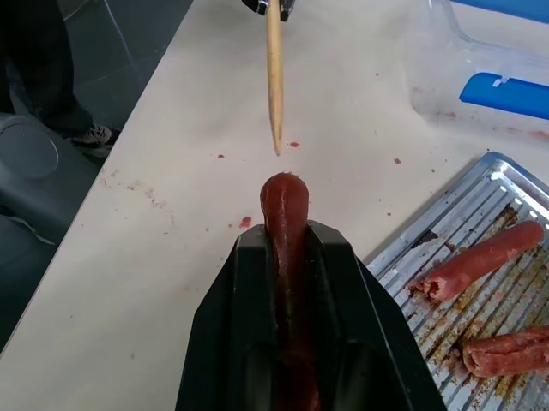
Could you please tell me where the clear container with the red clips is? The clear container is at the top right, but its clips are blue, not red.
How far is the skewer seen at (274,77) from the sausage seen at (285,223)? 2.3 in
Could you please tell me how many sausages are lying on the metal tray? Two sausages
camera-to-skewer seen at (274,77) minus camera-to-sausage seen at (285,223)? 1.2 in
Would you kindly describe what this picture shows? A black gripper holds a reddish sausage over a white table, facing a pointed wooden stick, with more sausages on a ridged metal tray to the right.
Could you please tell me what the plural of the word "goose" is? Geese
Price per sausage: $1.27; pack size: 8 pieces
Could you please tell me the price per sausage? The price per sausage is $1.27.
